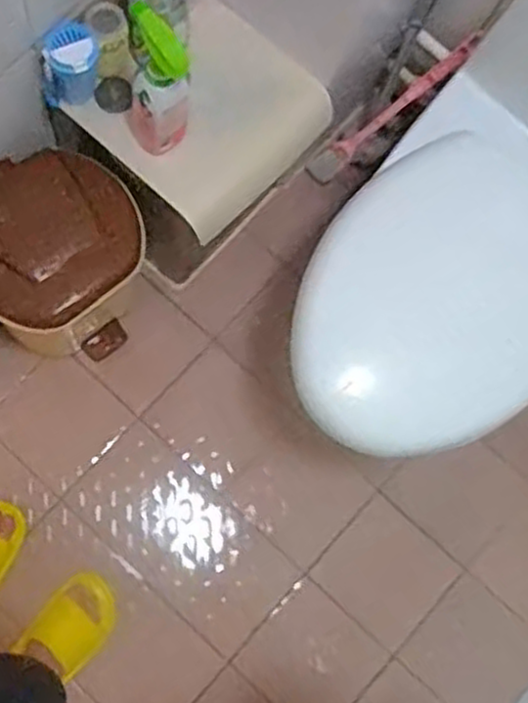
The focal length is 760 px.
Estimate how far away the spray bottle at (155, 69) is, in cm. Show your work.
Edges: (157, 13), (156, 156)
Actual span across the line of sight: about 19.1 cm
Span in pixels = sqrt((157 - 156)^2 + (156 - 13)^2) = 143 px
Depth = focal length * actual span / span in pixels = 760 * 19.1 / 143 = 101.5 cm
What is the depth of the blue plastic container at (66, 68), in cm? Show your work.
Edges: (69, 20), (69, 105)
Actual span across the line of sight: about 12.2 cm
Span in pixels = 105 - 20 = 85 px
Depth = focal length * actual span / span in pixels = 760 * 12.2 / 85 = 109.1 cm
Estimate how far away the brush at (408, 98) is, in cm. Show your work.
Edges: (312, 177), (479, 33)
Actual span across the line of sight: about 39.0 cm
Span in pixels = sqrt((479 - 312)^2 + (177 - 33)^2) = 221 px
Depth = focal length * actual span / span in pixels = 760 * 39.0 / 221 = 134.1 cm
